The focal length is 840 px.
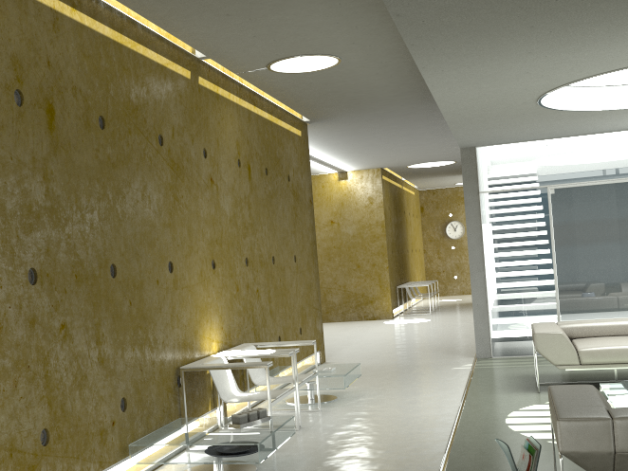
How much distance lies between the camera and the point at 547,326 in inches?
337

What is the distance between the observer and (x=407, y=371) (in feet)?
33.4

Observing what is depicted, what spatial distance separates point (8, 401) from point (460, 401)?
477 centimetres

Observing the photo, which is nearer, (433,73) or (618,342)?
(433,73)

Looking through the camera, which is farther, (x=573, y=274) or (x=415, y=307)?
(x=415, y=307)

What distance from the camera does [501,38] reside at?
17.6 feet

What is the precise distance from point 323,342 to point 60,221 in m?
7.01

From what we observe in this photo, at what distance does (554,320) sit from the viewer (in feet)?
35.2

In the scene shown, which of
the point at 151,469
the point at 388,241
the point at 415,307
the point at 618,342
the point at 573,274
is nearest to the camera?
the point at 151,469

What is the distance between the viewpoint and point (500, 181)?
10.9m

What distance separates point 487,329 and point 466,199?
66.2 inches

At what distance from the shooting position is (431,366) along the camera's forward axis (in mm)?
10467

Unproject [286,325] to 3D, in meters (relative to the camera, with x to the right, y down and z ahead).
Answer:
(-0.32, 1.05, 9.78)

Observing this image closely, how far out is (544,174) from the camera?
10781 mm

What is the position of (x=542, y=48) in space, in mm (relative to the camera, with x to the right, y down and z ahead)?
(1503, -1235, 5758)

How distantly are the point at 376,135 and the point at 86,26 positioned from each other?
27.5 ft

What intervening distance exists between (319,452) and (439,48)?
2973mm

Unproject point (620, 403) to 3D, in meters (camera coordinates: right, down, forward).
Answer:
(2.24, 1.23, 6.32)

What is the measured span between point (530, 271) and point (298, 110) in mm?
3548

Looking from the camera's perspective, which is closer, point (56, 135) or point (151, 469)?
point (56, 135)

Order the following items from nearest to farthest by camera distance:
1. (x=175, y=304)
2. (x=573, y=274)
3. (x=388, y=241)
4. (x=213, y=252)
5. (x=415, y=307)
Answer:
1. (x=175, y=304)
2. (x=213, y=252)
3. (x=573, y=274)
4. (x=388, y=241)
5. (x=415, y=307)

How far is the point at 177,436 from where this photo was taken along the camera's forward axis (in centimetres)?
559

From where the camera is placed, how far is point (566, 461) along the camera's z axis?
5.53 metres
